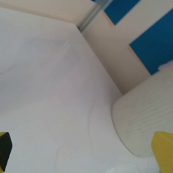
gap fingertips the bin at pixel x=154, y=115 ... 347 millimeters
